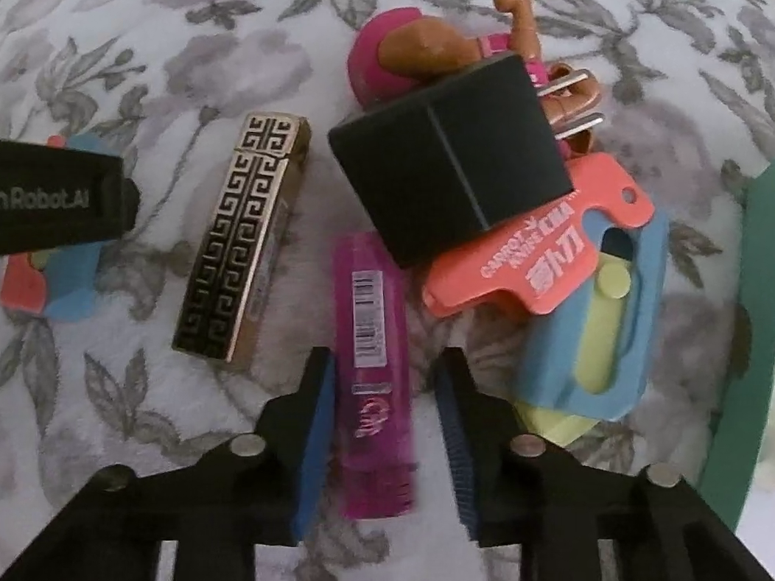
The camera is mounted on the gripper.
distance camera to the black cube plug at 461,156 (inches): 4.1
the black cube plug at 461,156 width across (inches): 1.9
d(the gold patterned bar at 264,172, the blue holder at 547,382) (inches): 3.9
